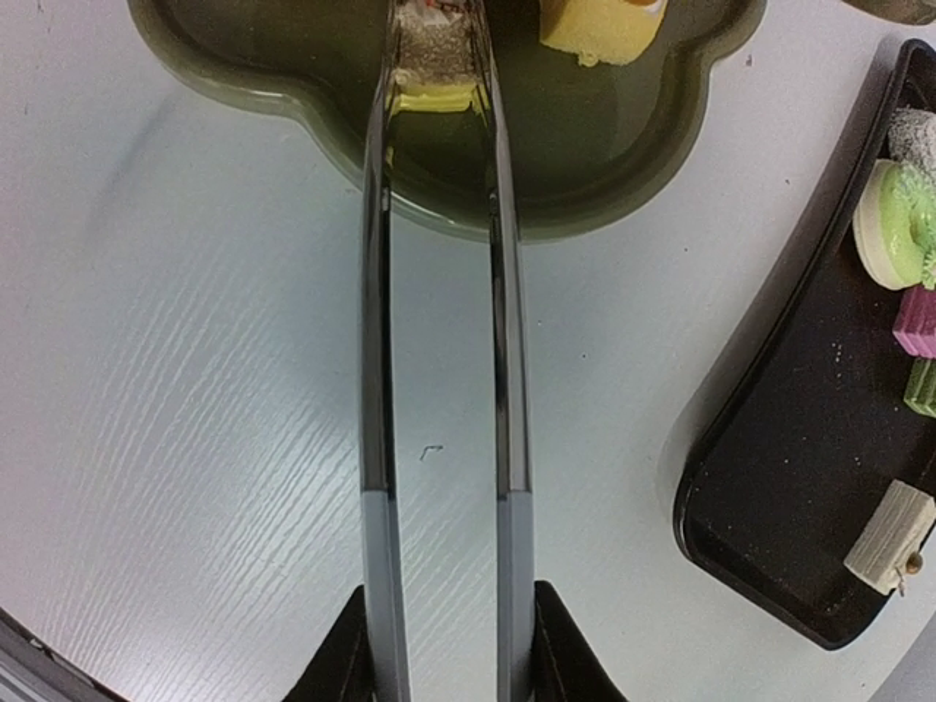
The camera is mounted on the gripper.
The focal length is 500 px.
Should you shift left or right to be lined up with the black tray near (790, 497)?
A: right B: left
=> A
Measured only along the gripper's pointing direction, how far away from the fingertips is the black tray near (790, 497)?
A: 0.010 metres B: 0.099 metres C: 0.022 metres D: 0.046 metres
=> B
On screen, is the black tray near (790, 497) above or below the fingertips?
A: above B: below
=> A
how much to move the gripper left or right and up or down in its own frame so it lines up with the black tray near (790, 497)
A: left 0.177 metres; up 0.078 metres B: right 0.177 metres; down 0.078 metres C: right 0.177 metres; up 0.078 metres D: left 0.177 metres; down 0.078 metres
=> B
